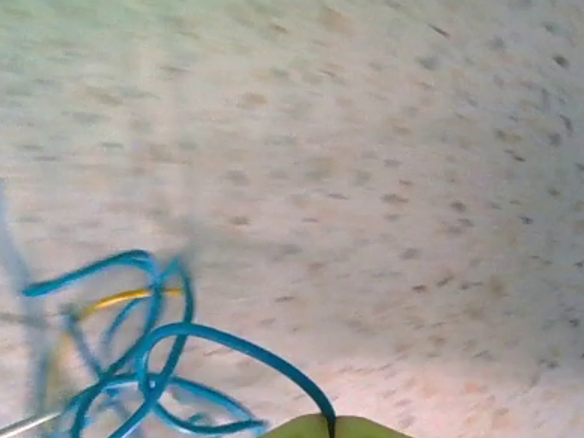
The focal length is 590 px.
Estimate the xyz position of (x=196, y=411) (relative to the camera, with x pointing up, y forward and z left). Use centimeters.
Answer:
(-4.9, 15.2, 2.4)

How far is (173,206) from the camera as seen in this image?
15.2 centimetres

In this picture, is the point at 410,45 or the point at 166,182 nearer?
the point at 410,45

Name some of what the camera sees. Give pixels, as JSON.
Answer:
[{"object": "blue cable", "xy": [151, 361]}]

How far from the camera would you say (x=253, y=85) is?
0.145 metres

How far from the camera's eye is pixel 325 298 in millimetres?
140

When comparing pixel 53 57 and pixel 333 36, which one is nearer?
pixel 333 36

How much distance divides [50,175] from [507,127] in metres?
0.119

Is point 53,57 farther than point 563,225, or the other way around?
point 53,57

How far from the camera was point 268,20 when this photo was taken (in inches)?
5.63

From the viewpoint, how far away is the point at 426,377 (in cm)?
13.3

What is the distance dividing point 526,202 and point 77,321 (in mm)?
119

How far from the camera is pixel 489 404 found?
0.128 metres

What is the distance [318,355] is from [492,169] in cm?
5.9

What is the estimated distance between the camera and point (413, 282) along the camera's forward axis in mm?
133

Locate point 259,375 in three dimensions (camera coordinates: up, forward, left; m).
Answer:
(-0.039, 0.146, 0.008)

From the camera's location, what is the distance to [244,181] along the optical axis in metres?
0.146
